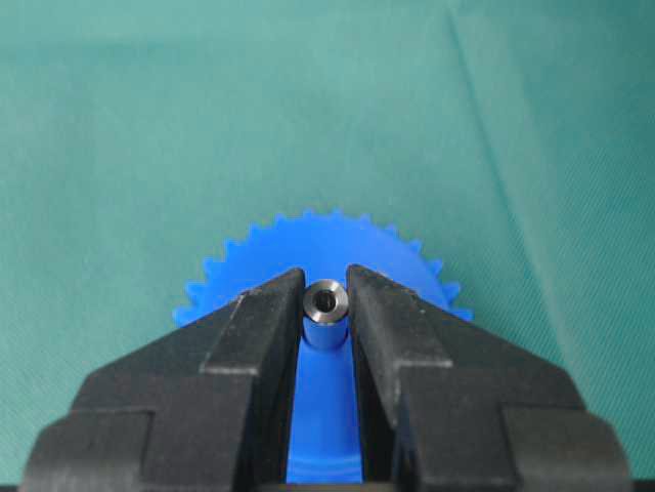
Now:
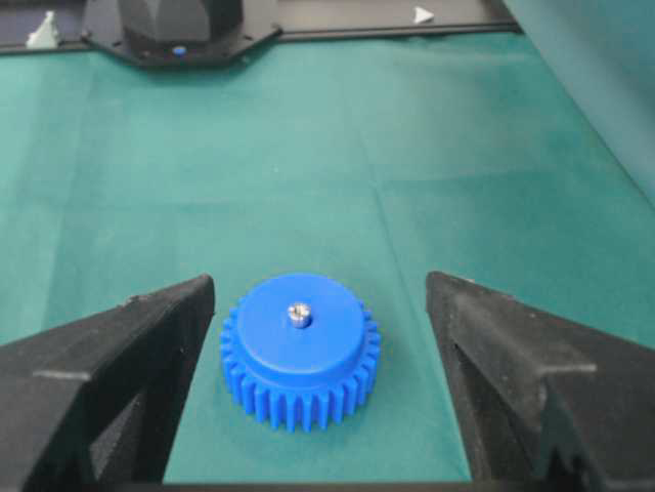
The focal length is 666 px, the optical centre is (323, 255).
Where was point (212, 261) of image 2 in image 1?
[139, 163]
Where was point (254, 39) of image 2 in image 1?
out of view
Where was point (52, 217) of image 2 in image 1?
out of view
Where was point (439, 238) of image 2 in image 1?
[568, 99]
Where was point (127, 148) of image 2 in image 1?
out of view
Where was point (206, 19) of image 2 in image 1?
out of view
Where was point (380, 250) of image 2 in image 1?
[456, 129]
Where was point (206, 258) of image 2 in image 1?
[127, 157]
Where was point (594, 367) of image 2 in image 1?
on the gripper
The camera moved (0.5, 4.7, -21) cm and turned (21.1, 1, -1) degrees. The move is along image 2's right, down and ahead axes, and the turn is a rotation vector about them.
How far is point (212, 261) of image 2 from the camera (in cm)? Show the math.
In image 1: (139, 163)
Lens distortion: small
Corrected for the turn = (139, 163) rotated by (-21.1, -1, 1) degrees = (123, 408)
Parallax in y = 408 - 261 = 147 px
Pixels from centre = 408 - 255 = 153 px
Depth = (focal length * move down - pixels from centre * move ahead) / parallax = (666 * 4.7 - 153 * (-21)) / 147 = (3130.2 - (-3213)) / 147 = 6343.2 / 147 = 43.2 cm
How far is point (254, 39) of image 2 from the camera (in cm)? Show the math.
In image 1: out of view, so can't triangulate
Estimated depth: about 61.8 cm
